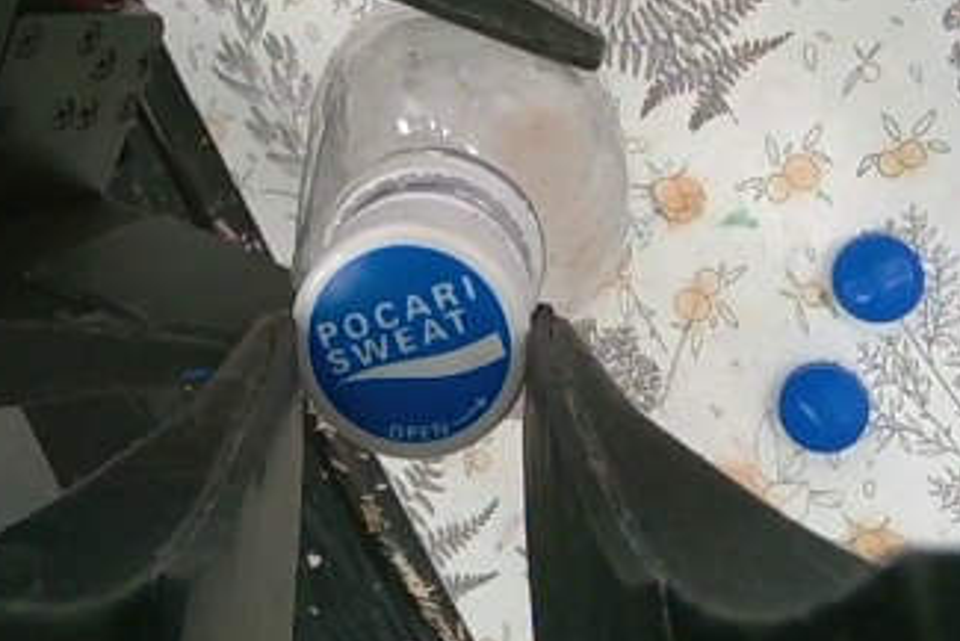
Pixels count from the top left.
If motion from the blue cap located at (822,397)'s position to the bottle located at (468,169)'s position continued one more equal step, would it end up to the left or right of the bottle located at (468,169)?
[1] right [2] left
2

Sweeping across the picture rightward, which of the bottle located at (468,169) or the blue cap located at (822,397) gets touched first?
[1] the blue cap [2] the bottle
2

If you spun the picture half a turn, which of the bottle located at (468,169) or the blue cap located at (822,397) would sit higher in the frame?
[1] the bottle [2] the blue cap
2

